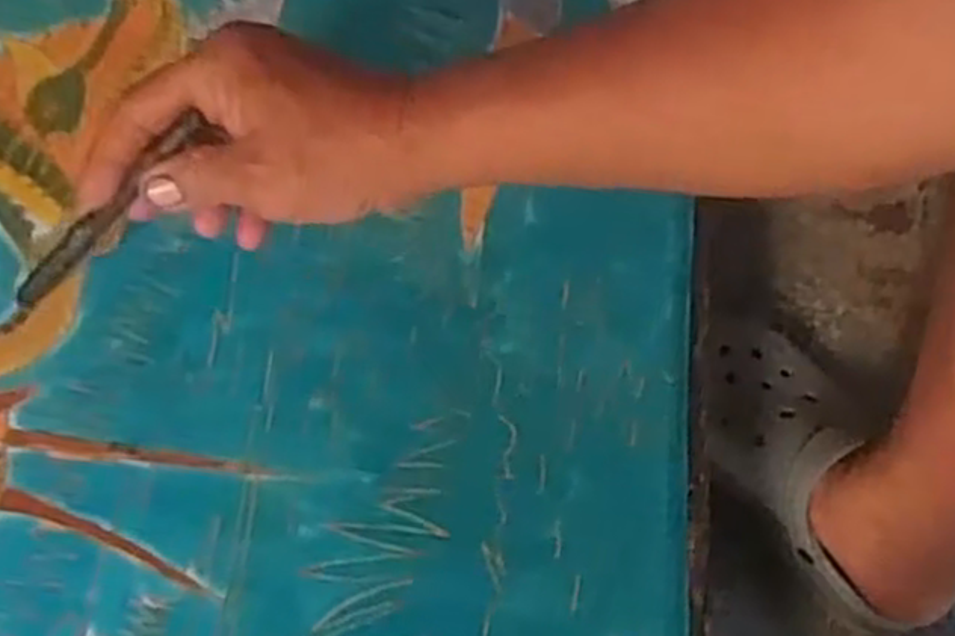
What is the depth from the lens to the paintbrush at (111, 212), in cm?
48.3
